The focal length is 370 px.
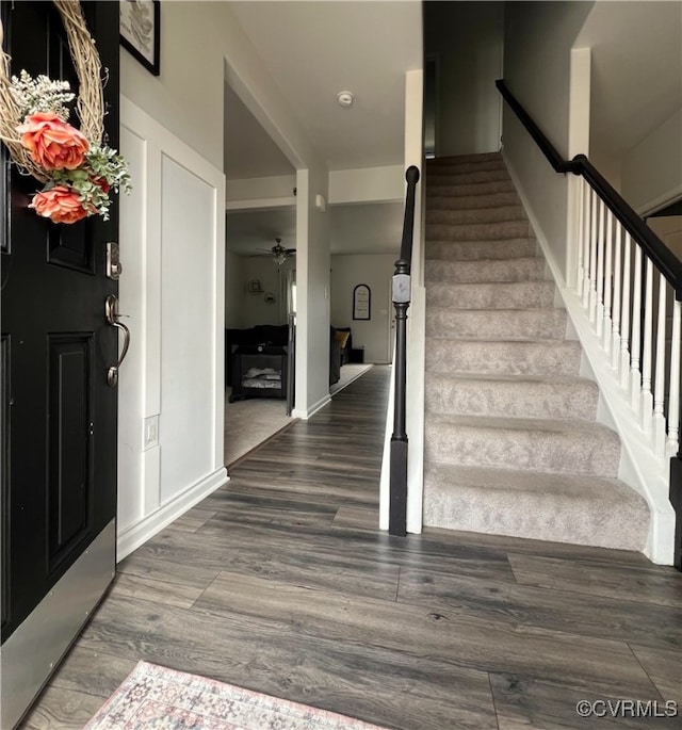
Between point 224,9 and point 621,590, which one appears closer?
point 621,590

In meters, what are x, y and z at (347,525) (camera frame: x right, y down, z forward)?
(0.03, 0.72, 1.63)

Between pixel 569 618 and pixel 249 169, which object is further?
pixel 249 169

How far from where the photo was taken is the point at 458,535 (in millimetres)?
1543

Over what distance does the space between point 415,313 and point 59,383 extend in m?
1.60

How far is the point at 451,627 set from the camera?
41.6 inches

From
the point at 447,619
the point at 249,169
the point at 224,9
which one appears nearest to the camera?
the point at 447,619

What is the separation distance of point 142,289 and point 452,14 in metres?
6.20

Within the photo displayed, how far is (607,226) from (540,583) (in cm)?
182

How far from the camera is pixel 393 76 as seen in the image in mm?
2621

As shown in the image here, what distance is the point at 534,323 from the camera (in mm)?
2377

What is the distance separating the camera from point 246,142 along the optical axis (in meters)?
3.51

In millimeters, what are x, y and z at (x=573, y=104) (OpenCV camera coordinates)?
(1484, -1657, 2330)

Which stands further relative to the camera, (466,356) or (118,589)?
(466,356)

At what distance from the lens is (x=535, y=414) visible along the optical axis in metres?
1.94

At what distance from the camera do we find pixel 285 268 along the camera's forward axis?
9.45 m

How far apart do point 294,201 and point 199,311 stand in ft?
9.31

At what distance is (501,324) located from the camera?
2.43m

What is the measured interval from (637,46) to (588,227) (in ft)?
3.73

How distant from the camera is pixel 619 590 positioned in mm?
1204

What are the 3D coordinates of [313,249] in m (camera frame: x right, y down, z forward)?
(-0.29, -1.24, 3.93)

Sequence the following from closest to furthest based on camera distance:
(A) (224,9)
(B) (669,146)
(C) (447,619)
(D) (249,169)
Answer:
(C) (447,619), (A) (224,9), (B) (669,146), (D) (249,169)

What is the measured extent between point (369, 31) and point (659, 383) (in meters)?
2.52
